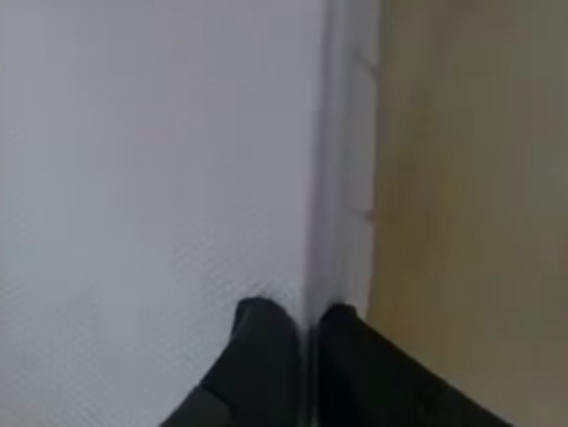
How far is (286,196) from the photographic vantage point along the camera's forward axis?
16.2 centimetres

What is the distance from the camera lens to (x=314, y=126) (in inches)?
6.39

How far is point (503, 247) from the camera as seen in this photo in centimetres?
17.1

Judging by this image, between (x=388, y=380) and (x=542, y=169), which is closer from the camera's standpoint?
(x=388, y=380)

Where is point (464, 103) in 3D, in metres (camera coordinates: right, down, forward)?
(0.046, -0.028, 0.173)

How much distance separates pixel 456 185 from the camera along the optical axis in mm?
173

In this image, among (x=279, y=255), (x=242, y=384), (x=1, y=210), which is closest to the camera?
(x=242, y=384)

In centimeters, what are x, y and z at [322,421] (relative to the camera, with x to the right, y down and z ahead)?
(0.5, 2.9, 9.2)

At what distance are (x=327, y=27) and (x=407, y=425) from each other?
118 millimetres

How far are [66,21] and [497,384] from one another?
0.152 metres

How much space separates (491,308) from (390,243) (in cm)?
3.0

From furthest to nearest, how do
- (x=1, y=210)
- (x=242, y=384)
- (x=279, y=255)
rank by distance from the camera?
(x=1, y=210)
(x=279, y=255)
(x=242, y=384)

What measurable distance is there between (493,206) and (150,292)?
3.57 inches

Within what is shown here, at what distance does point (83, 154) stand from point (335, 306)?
0.345 ft

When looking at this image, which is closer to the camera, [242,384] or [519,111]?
[242,384]

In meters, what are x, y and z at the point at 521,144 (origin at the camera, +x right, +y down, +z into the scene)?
(0.059, -0.017, 0.171)

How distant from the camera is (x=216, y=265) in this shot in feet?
0.545

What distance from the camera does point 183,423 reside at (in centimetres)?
6.5

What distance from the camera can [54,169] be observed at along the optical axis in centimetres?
18.6

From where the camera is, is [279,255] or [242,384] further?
[279,255]

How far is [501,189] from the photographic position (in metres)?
0.171

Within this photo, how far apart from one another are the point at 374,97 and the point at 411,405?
0.385 feet

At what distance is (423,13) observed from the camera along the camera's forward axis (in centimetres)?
17.5
